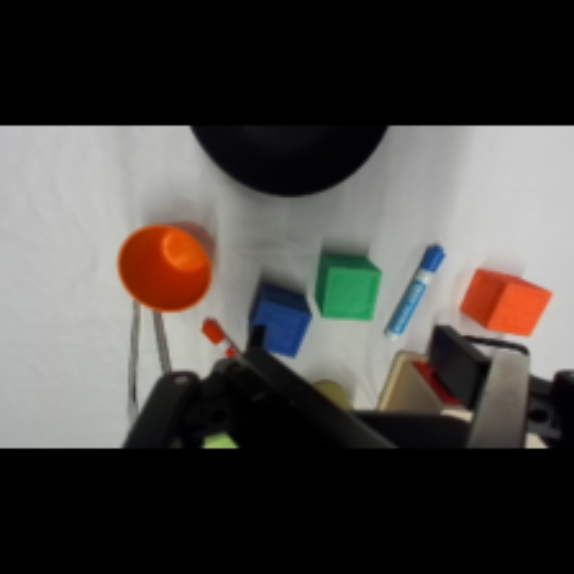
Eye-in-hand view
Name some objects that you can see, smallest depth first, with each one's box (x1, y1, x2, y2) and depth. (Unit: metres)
1. black bowl: [192, 126, 387, 197], 0.307 m
2. green cube: [315, 256, 382, 320], 0.316 m
3. blue cube: [251, 284, 313, 359], 0.325 m
4. orange cup: [118, 226, 213, 313], 0.330 m
5. orange cube: [461, 269, 554, 336], 0.331 m
6. blue marker: [387, 246, 446, 341], 0.348 m
7. red marker: [202, 318, 241, 359], 0.365 m
8. metal tongs: [128, 302, 172, 425], 0.379 m

